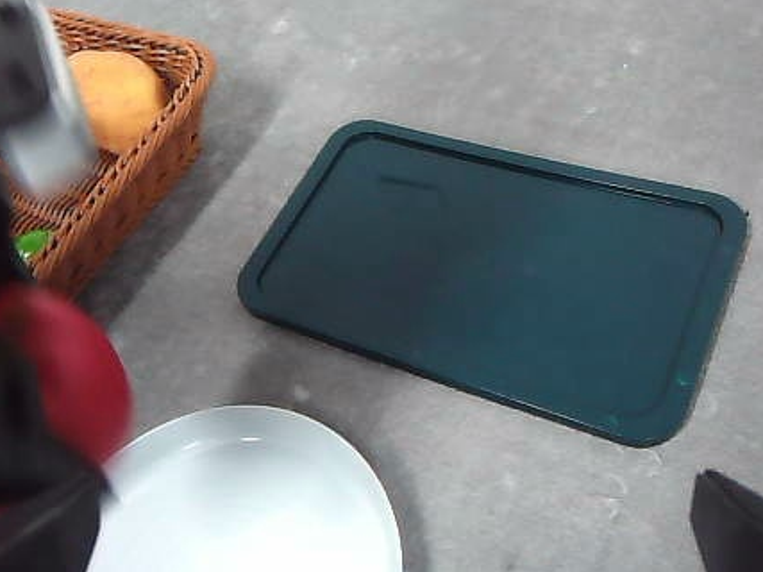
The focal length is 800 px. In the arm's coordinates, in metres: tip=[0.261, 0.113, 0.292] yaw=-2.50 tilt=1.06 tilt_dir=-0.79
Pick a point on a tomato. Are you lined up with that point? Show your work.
Tomato: pixel (68, 370)
Going straight down, the gripper lands: below the picture
Error right in the picture ≈ -0.134 m
Error up in the picture ≈ 0.098 m
Picture right, in the arm's axes = (cos(yaw), sin(yaw)) = (cos(-2.50), sin(-2.50)) = (-0.801, -0.598)
Picture up, in the arm's axes = (-sin(yaw), cos(yaw)) = (0.598, -0.801)
Move = error right · picture right + error up · picture up = -0.134 · (-0.801, -0.598) + 0.098 · (0.598, -0.801) = (0.166, 0.002) m
Target = tip + move = (0.261, 0.113) + (0.166, 0.002) = (0.427, 0.115) m
Distance to move = √(0.166² + 0.002²) = 0.166 m
Lined up (within 0.02 m)? 0.166 ≥ 0.02, so no
